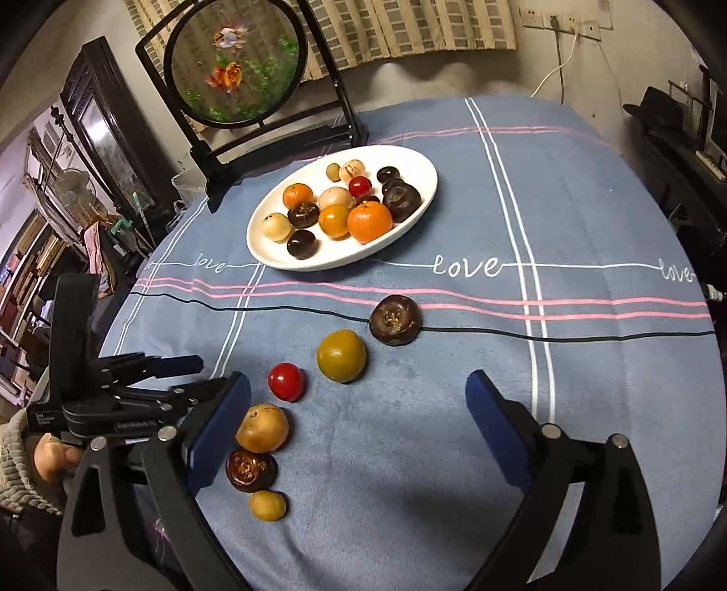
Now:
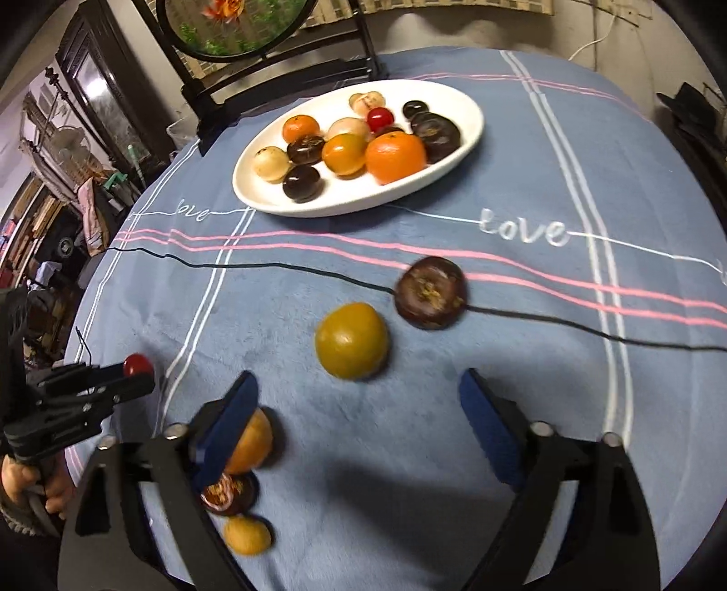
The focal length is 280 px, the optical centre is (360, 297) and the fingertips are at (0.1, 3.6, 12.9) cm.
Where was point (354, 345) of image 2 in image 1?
[342, 357]
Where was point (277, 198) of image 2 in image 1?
[283, 256]
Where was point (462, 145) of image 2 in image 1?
[421, 205]
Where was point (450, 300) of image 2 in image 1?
[407, 324]
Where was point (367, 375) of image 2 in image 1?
[353, 378]
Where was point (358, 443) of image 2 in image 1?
[349, 426]
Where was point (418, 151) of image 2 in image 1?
[385, 216]
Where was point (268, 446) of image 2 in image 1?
[286, 433]
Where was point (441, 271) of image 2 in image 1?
[400, 304]
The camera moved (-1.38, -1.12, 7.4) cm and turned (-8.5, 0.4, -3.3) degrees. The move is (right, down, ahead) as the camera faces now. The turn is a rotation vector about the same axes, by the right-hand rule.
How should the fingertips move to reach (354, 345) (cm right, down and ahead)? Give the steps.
Match in image 1: (342, 357)
Lens distortion: small
Without the rotation = (342, 357) rotated by (8.5, -0.4, 3.3) degrees = (338, 313)
Shift in y = 313 - 345 = -32 px
Pixels from centre = 313 - 297 = 16 px
Depth = (focal length * move down - pixels from centre * move ahead) / shift = (280 * (-1.12) - 16 * 7.4) / (-32) = (-313.6 - 118.4) / (-32) = -432 / (-32) = 13.5 cm
Right of the camera = (x - centre x) * depth / focal length = (354 - 360) * 13.5 / 280 = -0.3 cm
Down from the camera = (y - centre y) * depth / focal length = (345 - 297) * 13.5 / 280 = 2.3 cm
From the fingertips = (right, down, depth) - fingertips = (-0.3, 2.3, 13.5) - (0.1, 3.6, 12.9) = (-0.4, -1.3, 0.6) cm
Between the fingers? maybe
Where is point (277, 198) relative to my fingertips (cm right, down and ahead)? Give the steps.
Match in image 1: (283, 256)
Lens distortion: too large to triangulate
Depth ≈ 24.2 cm
Right of the camera ≈ -7.7 cm
Down from the camera ≈ -9.2 cm
From the fingertips = (right, down, depth) - fingertips = (-7.7, -9.2, 24.2) - (0.1, 3.6, 12.9) = (-7.8, -12.8, 11.3) cm
Between the fingers? no
